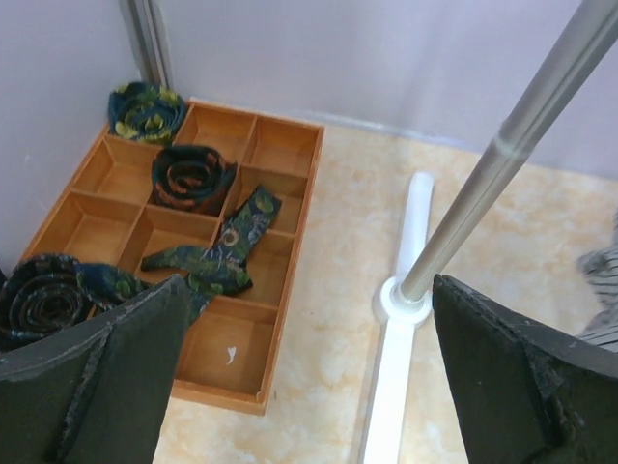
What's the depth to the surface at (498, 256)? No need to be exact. Around 510 millimeters.
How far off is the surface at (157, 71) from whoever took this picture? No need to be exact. I'd say 556 millimeters.
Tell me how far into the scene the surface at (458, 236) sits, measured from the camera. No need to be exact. 317 millimeters from the camera.
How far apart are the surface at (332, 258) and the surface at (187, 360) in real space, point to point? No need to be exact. About 192 millimeters.
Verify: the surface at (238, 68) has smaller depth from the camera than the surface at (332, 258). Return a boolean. false
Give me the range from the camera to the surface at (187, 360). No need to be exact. Around 401 millimeters.
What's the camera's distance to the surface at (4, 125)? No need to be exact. It's 354 millimeters away.
